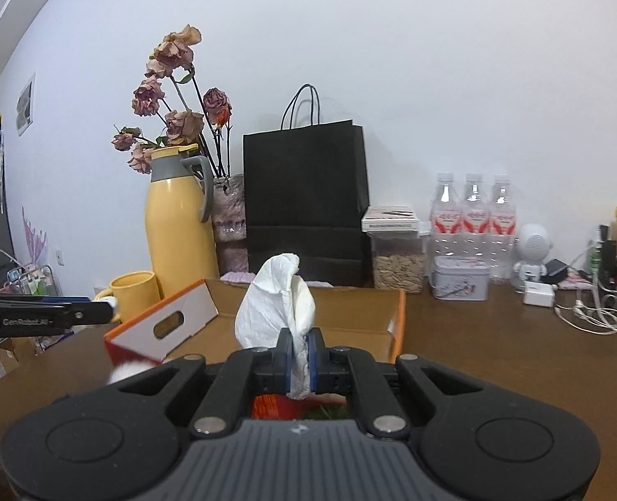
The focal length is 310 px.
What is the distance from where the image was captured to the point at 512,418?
0.05 meters

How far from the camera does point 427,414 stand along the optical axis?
0.202 ft

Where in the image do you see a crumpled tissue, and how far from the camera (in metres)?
(276, 304), 0.134 metres

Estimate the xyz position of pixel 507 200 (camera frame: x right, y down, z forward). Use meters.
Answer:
(0.401, -0.103, 0.518)

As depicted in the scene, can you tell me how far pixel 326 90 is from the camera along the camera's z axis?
62.6cm

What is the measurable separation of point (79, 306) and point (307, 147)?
49.4 cm

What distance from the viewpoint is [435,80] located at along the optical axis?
1.760 ft

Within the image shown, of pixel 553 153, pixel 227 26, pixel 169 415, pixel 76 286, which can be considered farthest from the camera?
pixel 76 286

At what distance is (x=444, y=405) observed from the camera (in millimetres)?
59

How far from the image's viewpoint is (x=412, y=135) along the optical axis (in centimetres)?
58.9

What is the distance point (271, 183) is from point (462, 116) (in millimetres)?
428

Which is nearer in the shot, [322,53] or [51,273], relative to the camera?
[322,53]

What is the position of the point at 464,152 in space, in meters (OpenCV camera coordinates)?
(0.324, -0.206, 0.558)

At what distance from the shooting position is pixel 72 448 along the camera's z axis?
35mm

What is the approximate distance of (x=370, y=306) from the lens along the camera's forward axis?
1.374 ft

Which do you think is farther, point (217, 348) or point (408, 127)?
point (408, 127)

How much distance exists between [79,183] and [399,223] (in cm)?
130.5

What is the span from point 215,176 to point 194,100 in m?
0.29
